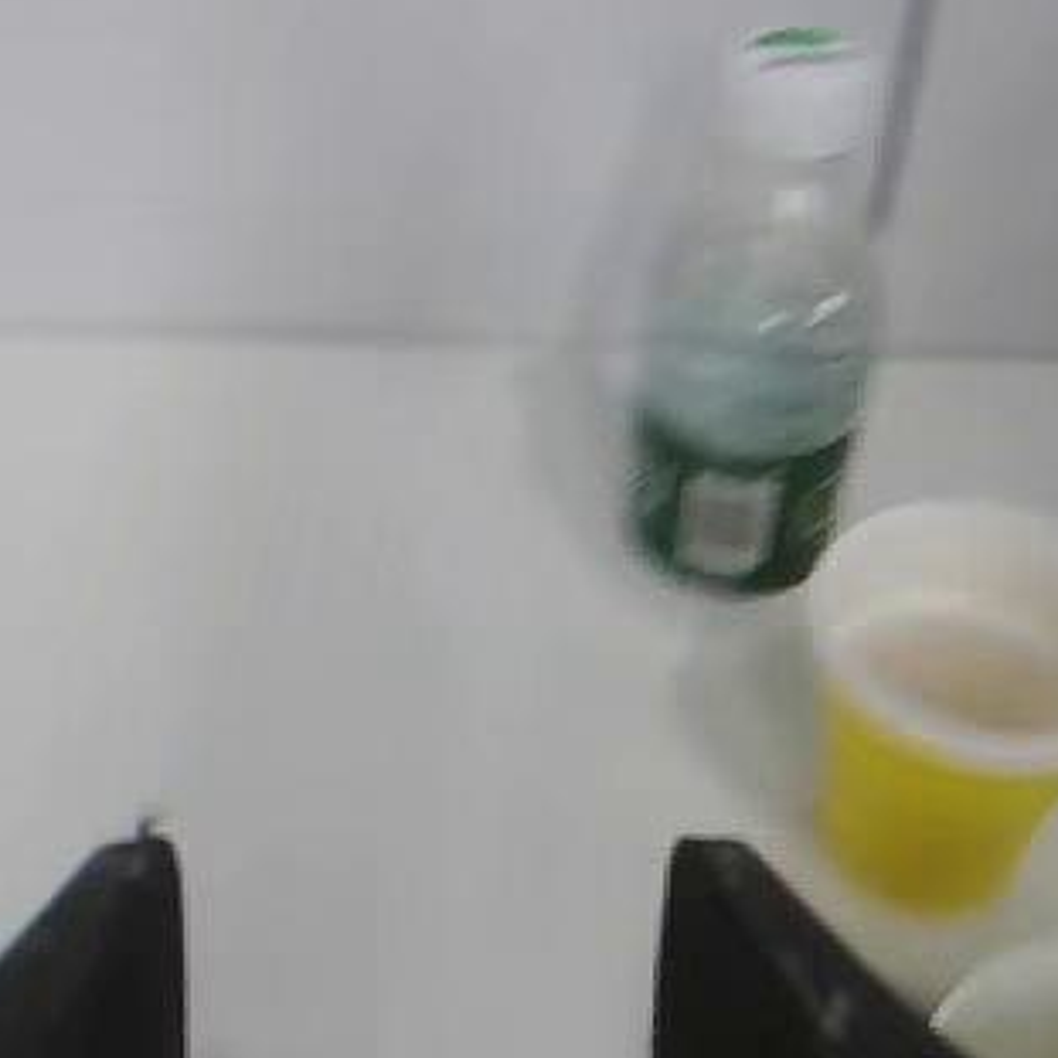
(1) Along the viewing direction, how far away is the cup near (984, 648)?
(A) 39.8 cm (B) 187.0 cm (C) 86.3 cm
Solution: A
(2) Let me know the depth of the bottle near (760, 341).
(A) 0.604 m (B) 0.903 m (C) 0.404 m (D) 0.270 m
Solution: C
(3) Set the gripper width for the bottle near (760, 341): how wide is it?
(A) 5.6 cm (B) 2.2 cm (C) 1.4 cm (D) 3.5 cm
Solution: A
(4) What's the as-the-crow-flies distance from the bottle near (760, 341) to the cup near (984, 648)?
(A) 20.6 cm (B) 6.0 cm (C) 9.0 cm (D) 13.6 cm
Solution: C
